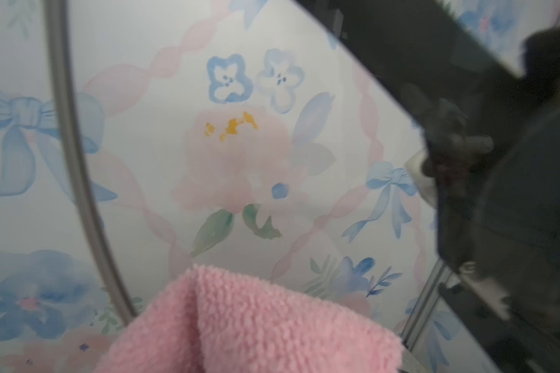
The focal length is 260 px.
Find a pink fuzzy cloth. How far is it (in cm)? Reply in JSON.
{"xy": [244, 361], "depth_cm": 5.6}
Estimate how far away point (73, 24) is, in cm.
27.0
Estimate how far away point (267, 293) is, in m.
0.067
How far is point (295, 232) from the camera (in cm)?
47.5
